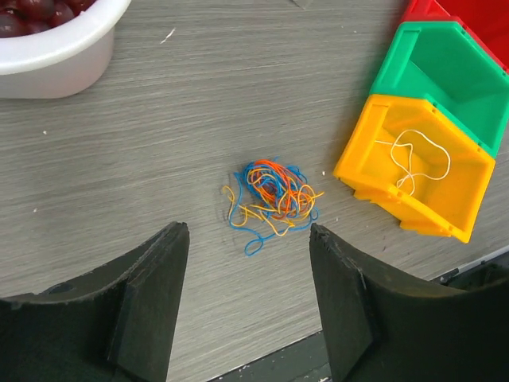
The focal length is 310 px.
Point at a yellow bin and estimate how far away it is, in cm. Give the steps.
Pixel: (442, 207)
Edge pixels: (352, 135), (483, 196)
Size in pixels = √((483 - 352)² + (196 - 135)²) = 145 px
Actual size ≈ 18.4 cm
Distance from the camera = focal length · actual size / size in pixels = 310 · 18.4 / 145 = 39.3 cm
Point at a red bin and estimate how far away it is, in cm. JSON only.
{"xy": [483, 17], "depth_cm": 47.5}
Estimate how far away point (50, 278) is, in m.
0.285
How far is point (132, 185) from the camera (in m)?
0.315
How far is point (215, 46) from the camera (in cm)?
35.4
